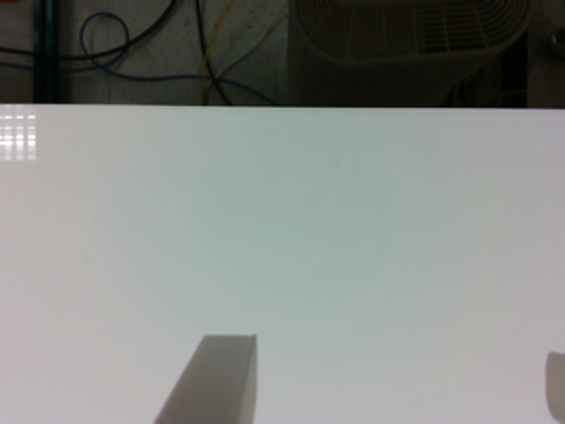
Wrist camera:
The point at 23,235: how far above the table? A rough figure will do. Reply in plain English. Relative to the table, the height of the point at 23,235 is 0 centimetres.
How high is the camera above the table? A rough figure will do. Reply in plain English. The lens's height over the table is 38 centimetres.
